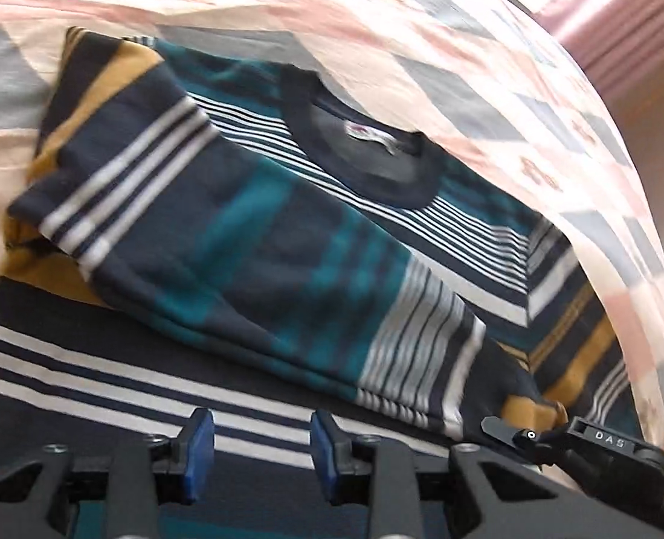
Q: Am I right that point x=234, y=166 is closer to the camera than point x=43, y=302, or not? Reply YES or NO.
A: NO
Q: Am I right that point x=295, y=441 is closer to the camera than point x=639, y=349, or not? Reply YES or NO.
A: YES
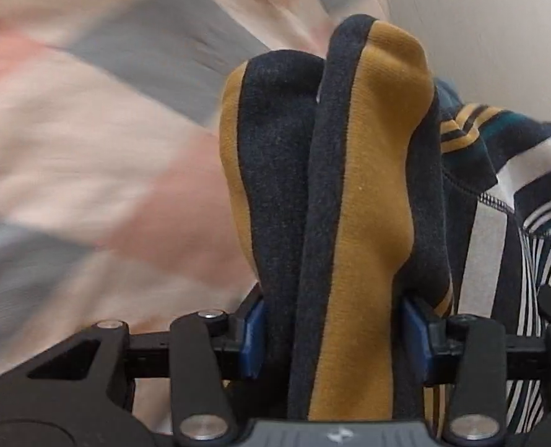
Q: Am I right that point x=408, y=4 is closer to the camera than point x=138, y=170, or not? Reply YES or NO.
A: NO
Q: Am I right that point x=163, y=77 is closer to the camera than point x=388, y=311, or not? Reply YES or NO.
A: NO
